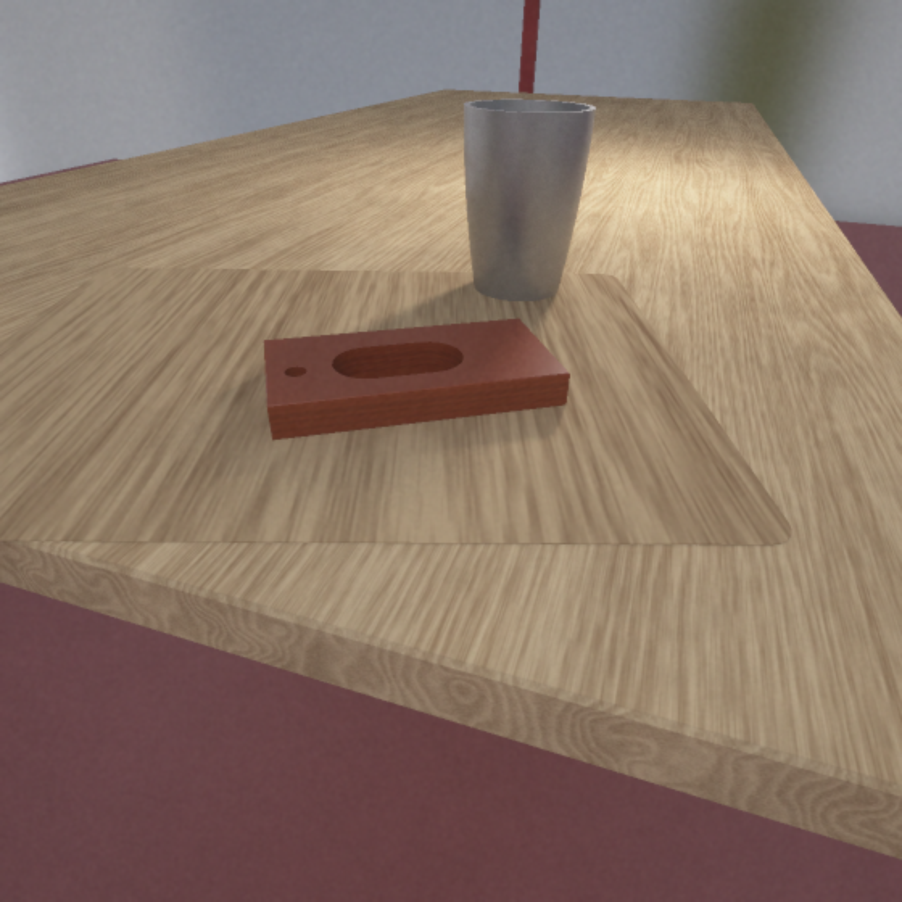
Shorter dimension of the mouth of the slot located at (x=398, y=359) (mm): 36
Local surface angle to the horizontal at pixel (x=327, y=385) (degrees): 0
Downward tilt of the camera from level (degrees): 33
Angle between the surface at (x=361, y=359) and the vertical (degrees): 0
